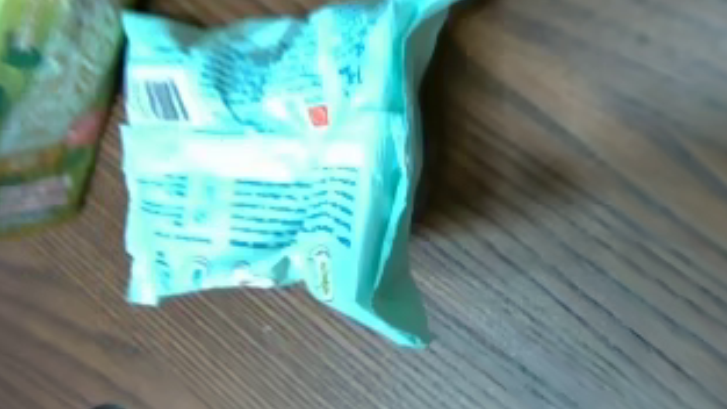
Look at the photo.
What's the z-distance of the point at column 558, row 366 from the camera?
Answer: 18.8 centimeters.
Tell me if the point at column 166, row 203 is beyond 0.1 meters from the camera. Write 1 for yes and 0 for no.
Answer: 1
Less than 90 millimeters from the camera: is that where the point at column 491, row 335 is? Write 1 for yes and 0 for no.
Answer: 0
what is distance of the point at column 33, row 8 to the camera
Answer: 19.8 centimeters.
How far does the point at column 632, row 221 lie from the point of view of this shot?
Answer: 16.8 centimeters.
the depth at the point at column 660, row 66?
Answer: 15.6 centimeters.
